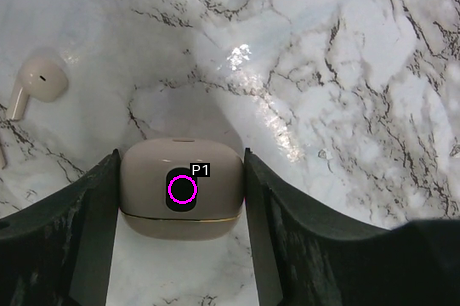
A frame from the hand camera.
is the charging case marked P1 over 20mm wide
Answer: Yes.
